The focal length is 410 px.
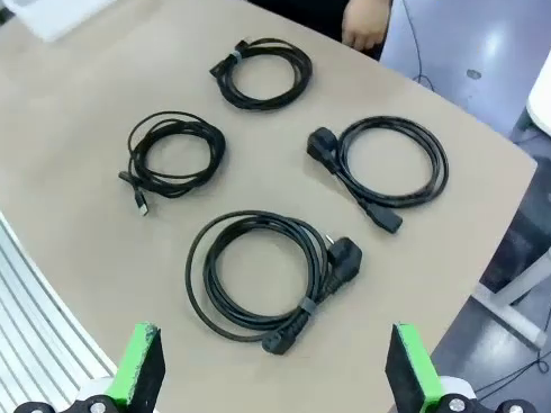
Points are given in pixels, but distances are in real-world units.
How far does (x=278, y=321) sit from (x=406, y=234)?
0.627 ft

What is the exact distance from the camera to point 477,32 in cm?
206.7

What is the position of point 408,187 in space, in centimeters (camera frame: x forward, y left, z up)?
(51.8, -17.7, 2.7)

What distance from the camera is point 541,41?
204.7cm

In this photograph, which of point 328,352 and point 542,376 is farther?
point 542,376

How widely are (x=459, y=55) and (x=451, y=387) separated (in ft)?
7.444

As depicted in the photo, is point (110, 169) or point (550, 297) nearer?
point (110, 169)

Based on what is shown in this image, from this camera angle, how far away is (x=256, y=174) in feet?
1.770

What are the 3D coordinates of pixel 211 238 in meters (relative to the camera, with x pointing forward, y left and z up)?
(0.497, 0.079, -0.039)

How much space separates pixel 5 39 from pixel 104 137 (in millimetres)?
550

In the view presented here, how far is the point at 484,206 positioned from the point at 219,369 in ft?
1.301

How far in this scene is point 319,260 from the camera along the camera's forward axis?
46.8cm

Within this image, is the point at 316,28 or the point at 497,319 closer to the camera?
the point at 316,28

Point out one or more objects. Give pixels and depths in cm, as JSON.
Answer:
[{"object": "large coil", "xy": [267, 276], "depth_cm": 46.9}]

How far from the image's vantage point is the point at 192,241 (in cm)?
49.6

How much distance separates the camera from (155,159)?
56.4 centimetres

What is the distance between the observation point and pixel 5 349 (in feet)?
1.891

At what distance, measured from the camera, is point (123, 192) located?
539 millimetres
